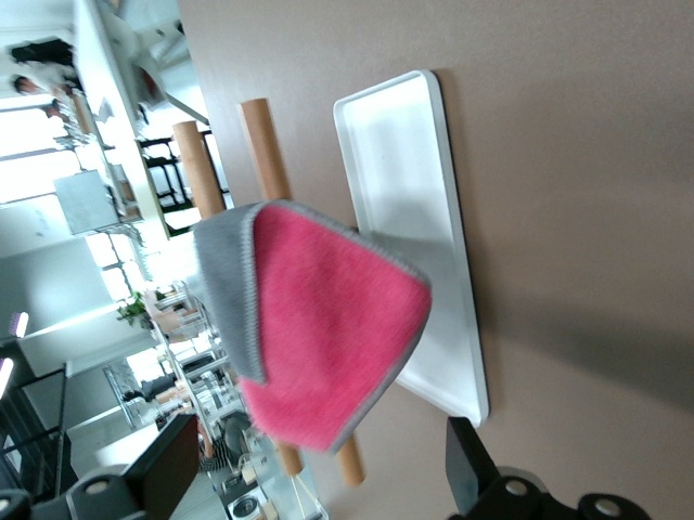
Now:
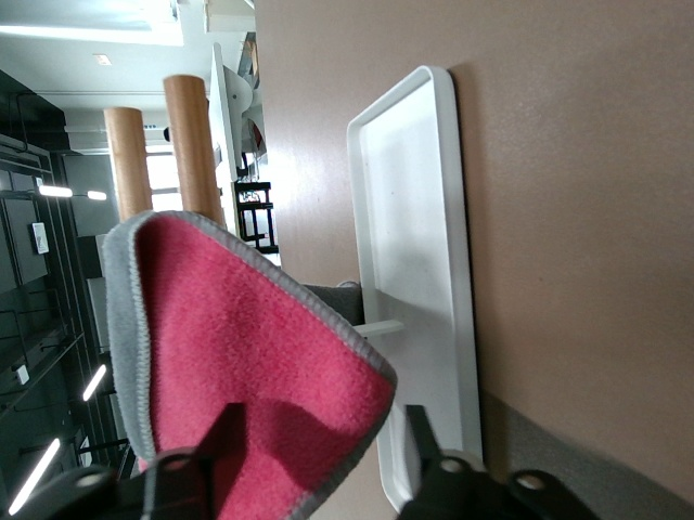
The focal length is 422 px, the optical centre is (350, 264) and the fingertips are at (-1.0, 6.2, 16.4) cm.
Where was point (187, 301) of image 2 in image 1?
[286, 262]
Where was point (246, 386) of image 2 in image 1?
[334, 310]
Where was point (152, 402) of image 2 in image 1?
[261, 337]
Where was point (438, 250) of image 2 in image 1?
[433, 197]
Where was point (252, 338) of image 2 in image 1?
[334, 278]
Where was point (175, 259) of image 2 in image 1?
[271, 234]
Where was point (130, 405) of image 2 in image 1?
[242, 344]
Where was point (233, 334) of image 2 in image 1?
[322, 278]
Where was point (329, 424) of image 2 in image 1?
[398, 322]
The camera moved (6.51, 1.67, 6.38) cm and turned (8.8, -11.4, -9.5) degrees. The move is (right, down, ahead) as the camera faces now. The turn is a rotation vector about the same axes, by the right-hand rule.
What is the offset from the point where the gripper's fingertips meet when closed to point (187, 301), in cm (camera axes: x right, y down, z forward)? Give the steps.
Match in image 1: (286, 262)
Lens distortion: small
With the camera's turn undone = (286, 262) rotated by (-8.8, 11.4, 9.5) degrees = (366, 323)
Disparity in x = 366 - 187 = 179 px
Pixels from centre = 366 - 350 = 16 px
Depth = (focal length · move right - pixels from centre · move ahead) / disparity = (422 · 6.51 - 16 · 6.38) / 179 = (2747.22 - 102.08) / 179 = 2645.14 / 179 = 14.8 cm
Right of the camera = (x - centre x) · depth / focal length = (187 - 350) · 14.8 / 422 = -5.7 cm
Down from the camera = (y - centre y) · depth / focal length = (301 - 264) · 14.8 / 422 = 1.3 cm
Offset = (right, down, depth) - fingertips = (-5.7, 1.3, 14.8) - (-1.0, 6.2, 16.4) = (-4.7, -4.9, -1.6) cm
Between the fingers? no
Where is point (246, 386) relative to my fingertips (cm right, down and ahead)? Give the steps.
Match in image 1: (334, 310)
Lens distortion: small
With the camera's turn undone = (334, 310) rotated by (-8.8, 11.4, 9.5) degrees = (406, 382)
Disparity in x = 406 - 246 = 160 px
Pixels from centre = 406 - 350 = 56 px
Depth = (focal length · move right - pixels from centre · move ahead) / disparity = (422 · 6.51 - 56 · 6.38) / 160 = (2747.22 - 357.28) / 160 = 2389.94 / 160 = 14.9 cm
Right of the camera = (x - centre x) · depth / focal length = (246 - 350) · 14.9 / 422 = -3.7 cm
Down from the camera = (y - centre y) · depth / focal length = (386 - 264) · 14.9 / 422 = 4.3 cm
Offset = (right, down, depth) - fingertips = (-3.7, 4.3, 14.9) - (-1.0, 6.2, 16.4) = (-2.7, -1.9, -1.5) cm
Between the fingers? no
